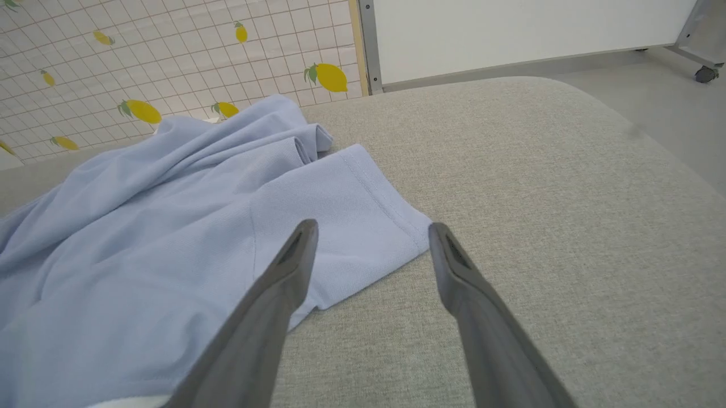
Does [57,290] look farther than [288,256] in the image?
Yes

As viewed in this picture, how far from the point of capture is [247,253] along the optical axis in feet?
0.63

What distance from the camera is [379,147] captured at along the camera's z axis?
27.7 centimetres

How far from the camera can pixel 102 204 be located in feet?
0.73

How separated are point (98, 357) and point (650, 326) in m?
0.31

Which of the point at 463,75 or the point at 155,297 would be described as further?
the point at 463,75

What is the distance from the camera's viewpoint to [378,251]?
19.0 cm

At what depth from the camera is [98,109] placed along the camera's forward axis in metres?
0.83

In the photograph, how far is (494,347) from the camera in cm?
6.3

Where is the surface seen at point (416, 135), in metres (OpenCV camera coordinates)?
(0.055, -0.070, 0.288)

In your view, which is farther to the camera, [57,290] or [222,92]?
[222,92]

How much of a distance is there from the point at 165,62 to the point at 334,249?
0.87 meters

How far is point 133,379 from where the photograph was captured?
5.51 inches

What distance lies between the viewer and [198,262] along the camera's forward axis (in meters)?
0.19

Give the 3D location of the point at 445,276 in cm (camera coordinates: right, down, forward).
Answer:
(2.5, 2.2, 8.4)

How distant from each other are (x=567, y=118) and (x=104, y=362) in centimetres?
43.4

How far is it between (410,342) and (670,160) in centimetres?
30.2
